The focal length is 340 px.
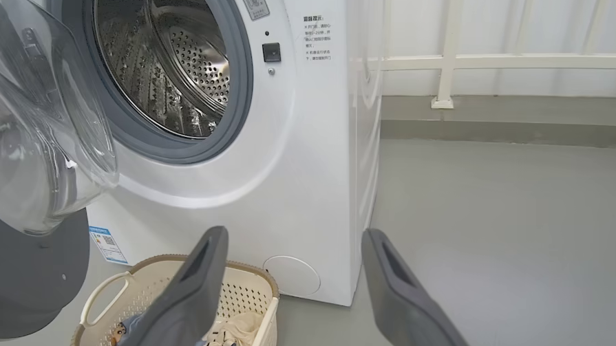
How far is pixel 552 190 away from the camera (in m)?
0.83

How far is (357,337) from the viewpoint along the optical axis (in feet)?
1.80

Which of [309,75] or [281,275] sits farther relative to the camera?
[281,275]

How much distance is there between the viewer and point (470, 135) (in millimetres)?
1060

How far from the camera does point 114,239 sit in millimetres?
664

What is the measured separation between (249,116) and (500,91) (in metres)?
1.00

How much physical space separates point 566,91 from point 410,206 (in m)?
0.69

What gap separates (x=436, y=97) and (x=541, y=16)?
335 mm

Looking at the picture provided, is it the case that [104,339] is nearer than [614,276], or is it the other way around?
[104,339]

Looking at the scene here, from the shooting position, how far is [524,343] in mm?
518

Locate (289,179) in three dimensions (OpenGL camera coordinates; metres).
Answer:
(-0.026, -0.010, -0.467)

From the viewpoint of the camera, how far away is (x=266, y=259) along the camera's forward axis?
1.858 ft

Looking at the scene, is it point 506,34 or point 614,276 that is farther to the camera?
point 506,34

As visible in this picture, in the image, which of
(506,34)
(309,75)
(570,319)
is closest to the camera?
(309,75)

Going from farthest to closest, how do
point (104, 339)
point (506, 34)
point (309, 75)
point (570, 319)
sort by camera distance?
point (506, 34) → point (570, 319) → point (104, 339) → point (309, 75)

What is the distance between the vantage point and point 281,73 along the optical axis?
40.6cm

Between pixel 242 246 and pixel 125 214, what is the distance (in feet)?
0.78

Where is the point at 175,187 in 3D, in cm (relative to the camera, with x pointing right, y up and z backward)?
(-22.2, -2.5, -55.8)

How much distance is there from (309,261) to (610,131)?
0.93 metres

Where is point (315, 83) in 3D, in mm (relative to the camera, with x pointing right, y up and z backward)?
(8, 100, -388)

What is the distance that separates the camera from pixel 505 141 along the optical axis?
103.5 centimetres

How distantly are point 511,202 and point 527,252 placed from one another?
166 mm

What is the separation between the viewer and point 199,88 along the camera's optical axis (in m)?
0.65
